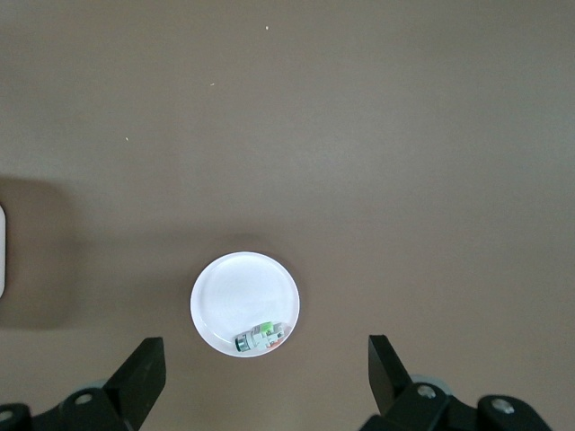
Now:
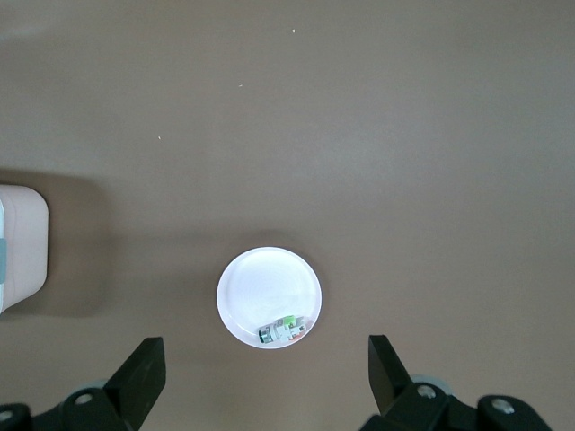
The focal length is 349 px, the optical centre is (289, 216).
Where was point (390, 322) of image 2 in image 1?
[371, 326]
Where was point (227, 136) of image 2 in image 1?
[199, 136]
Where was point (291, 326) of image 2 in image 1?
[269, 333]
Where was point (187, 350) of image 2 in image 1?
hidden
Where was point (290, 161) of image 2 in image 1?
[265, 162]
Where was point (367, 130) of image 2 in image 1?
[344, 130]
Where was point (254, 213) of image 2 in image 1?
[229, 216]
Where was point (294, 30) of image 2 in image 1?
[267, 27]
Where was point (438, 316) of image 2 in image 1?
[418, 318]
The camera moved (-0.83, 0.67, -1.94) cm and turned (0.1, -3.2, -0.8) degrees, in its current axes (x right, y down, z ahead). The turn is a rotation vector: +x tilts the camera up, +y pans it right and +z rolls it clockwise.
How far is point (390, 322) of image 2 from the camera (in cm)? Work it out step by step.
In image 1: (371, 326)
Lens distortion: small
Without the rotation = (371, 326) rotated by (-0.1, 3.2, 0.8) degrees = (390, 330)
Shift in y = 330 - 322 = 8 px, too small to triangulate
Estimated depth ~ 63.0 cm
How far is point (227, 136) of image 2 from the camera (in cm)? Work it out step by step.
In image 1: (199, 136)
Lens distortion: small
Without the rotation = (199, 136) rotated by (-0.1, 3.2, 0.8) degrees = (221, 137)
Shift in x = 221 - 227 = -6 px, too small to triangulate
Estimated depth ~ 60.4 cm
